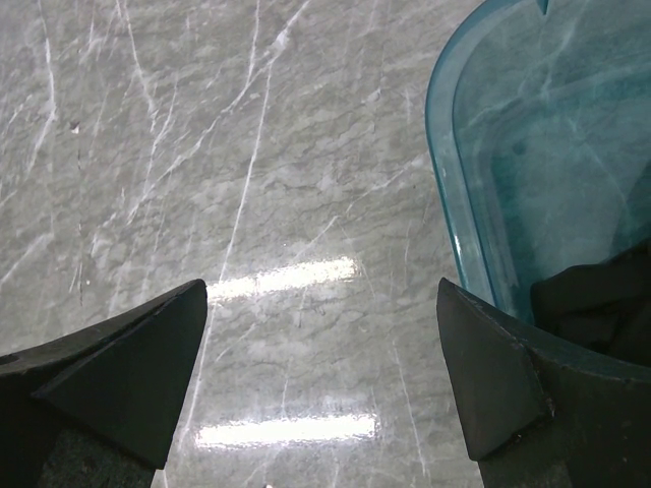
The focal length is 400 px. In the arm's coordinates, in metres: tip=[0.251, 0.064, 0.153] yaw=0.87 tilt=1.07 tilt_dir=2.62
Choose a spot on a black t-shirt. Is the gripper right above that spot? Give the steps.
Black t-shirt: pixel (600, 306)
Spot straight below the gripper: (392, 300)
Error right in the image: about 0.115 m
Error up in the image: about -0.005 m
Image right, in the arm's axes = (cos(yaw), sin(yaw)) = (cos(0.87), sin(0.87)) = (0.645, 0.764)
Image up, in the arm's axes = (-sin(yaw), cos(yaw)) = (-0.764, 0.645)
Move = error right * image right + error up * image up = 0.115 * (0.645, 0.764) + (-0.005) * (-0.764, 0.645) = (0.078, 0.085) m
Goal = tip + move = (0.251, 0.064) + (0.078, 0.085) = (0.329, 0.149) m
Distance to move = sqrt(0.078^2 + 0.085^2) = 0.115 m
Lined up (within 0.02 m)? 0.115 >= 0.02, so no
